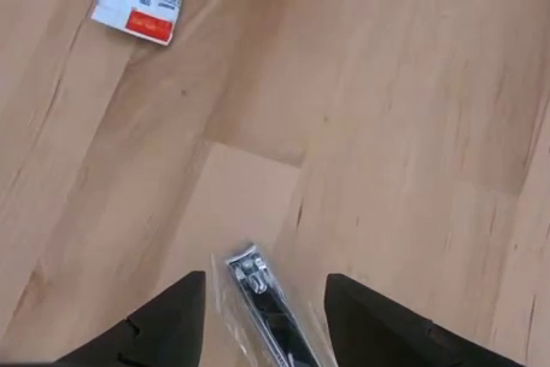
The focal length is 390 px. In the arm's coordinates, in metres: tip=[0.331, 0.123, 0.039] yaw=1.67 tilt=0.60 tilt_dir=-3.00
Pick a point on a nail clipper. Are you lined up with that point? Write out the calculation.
Nail clipper: pixel (276, 326)
Where the gripper would land if lowered straight down: (268, 294)
Gap right in the picture ≈ 0.003 m
Gap up in the picture ≈ -0.011 m
Picture right, in the arm's axes = (cos(yaw), sin(yaw)) = (cos(1.67), sin(1.67)) = (-0.099, 0.995)
Picture up, in the arm's axes = (-sin(yaw), cos(yaw)) = (-0.995, -0.099)
Move = gap right · picture right + gap up · picture up = 0.003 · (-0.099, 0.995) + (-0.011) · (-0.995, -0.099) = (0.011, 0.004) m
Goal = tip + move = (0.331, 0.123) + (0.011, 0.004) = (0.342, 0.127) m
Length of the move = √(0.011² + 0.004²) = 0.012 m
Lined up (within 0.02 m)? 0.012 < 0.02, so yes
